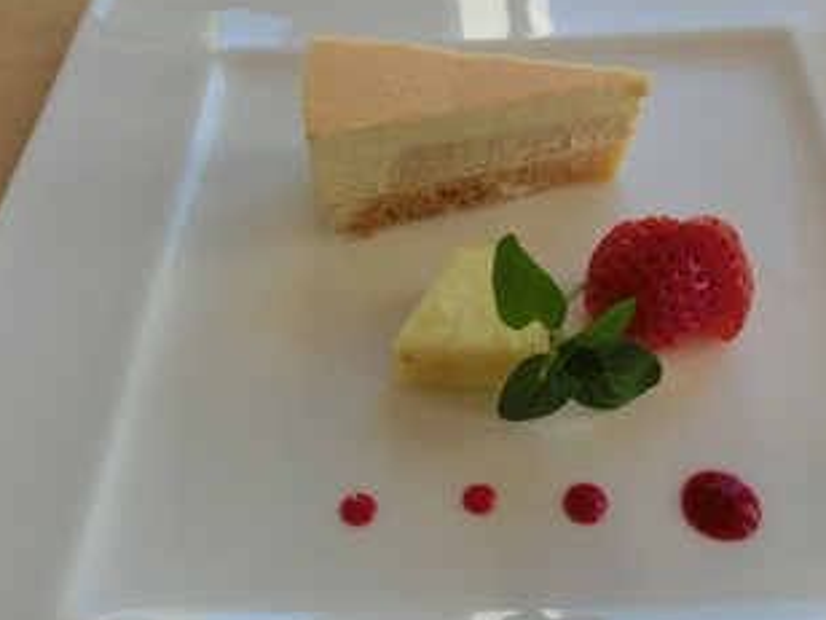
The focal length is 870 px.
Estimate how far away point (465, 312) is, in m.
0.200
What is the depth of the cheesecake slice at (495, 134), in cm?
23.2
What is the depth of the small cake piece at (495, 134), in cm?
23.2
